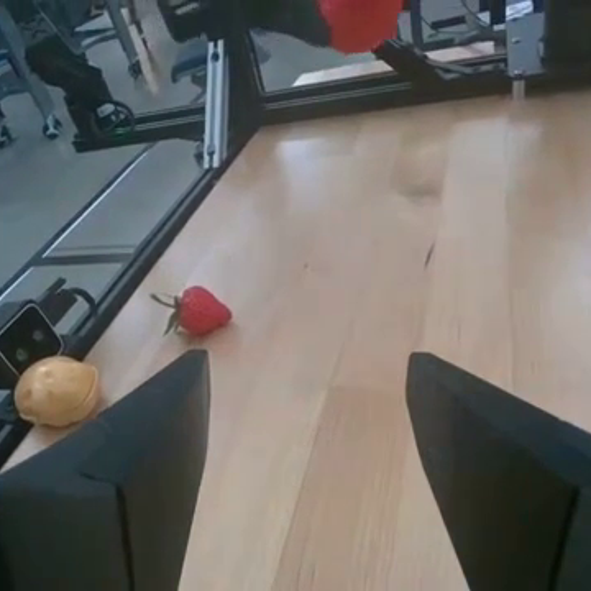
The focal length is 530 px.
After swapping the positions of the red strawberry at pixel (202, 314) and the tan toy potato in an editor, which side of the tan toy potato is the red strawberry at pixel (202, 314) on, left or right? Answer: left
In the camera image, is it false that the red strawberry at pixel (202, 314) isn't on the tan toy potato's left? Answer: no
